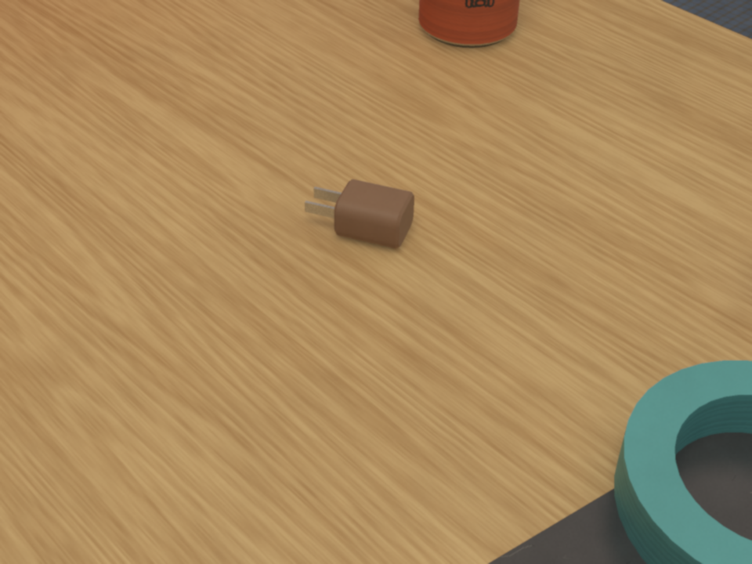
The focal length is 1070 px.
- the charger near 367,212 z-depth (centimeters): 53.5
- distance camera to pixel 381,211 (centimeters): 53.4
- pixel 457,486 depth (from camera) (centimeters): 43.6
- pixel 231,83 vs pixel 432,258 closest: pixel 432,258
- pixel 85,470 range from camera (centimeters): 43.9
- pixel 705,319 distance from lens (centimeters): 51.1
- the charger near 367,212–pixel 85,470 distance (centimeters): 18.7
